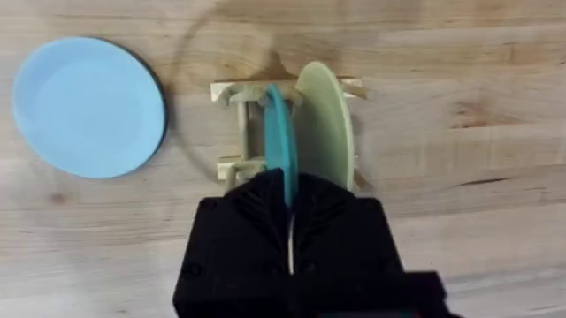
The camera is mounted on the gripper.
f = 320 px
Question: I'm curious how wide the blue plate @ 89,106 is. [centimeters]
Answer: About 11.6 cm across.

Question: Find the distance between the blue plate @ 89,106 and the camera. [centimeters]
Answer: It's about 26.3 cm away.

